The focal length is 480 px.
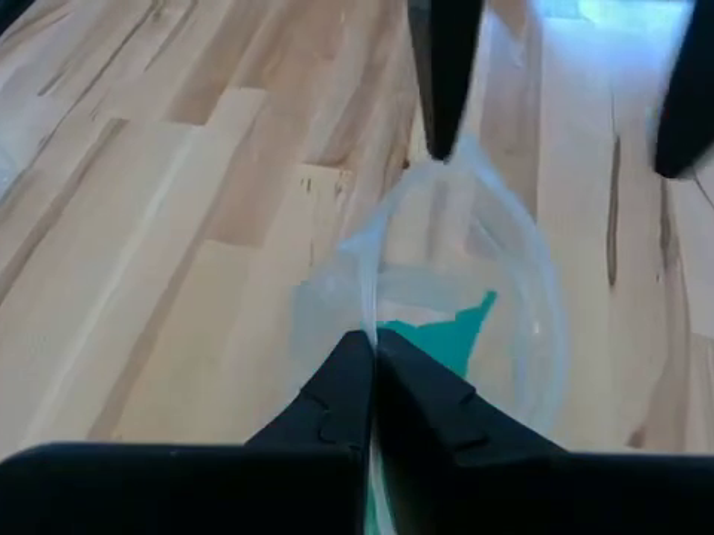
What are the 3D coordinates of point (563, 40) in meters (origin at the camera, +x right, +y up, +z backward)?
(0.190, 0.211, -0.463)

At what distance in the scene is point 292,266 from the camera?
328 millimetres

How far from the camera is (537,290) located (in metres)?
0.32

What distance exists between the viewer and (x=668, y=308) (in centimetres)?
31.3

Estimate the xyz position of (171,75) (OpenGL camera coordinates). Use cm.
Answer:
(-17.8, 18.5, -44.7)

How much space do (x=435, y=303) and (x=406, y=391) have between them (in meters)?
0.24

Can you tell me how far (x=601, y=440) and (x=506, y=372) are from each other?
0.192 feet

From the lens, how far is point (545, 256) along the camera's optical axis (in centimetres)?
33.4

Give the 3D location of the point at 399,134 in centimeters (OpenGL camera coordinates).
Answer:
(3.3, 10.9, -39.8)

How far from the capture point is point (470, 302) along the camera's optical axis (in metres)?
0.32

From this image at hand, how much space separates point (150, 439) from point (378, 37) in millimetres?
408

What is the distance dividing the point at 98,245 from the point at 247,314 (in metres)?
0.13

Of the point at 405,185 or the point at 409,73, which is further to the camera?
the point at 409,73

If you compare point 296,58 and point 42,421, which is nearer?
point 42,421

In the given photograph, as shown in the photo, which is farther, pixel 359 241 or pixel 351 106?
pixel 351 106

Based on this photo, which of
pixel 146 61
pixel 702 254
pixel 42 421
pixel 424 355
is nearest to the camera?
pixel 424 355

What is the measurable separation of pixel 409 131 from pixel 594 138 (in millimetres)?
144

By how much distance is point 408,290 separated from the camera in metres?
0.32

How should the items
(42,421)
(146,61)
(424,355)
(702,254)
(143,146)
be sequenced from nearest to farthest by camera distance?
(424,355) → (42,421) → (702,254) → (143,146) → (146,61)

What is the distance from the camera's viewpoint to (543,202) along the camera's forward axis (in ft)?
1.18

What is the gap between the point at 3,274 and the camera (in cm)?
32.4

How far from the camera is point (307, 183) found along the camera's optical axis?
0.37 meters

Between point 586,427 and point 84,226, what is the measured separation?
1.184ft
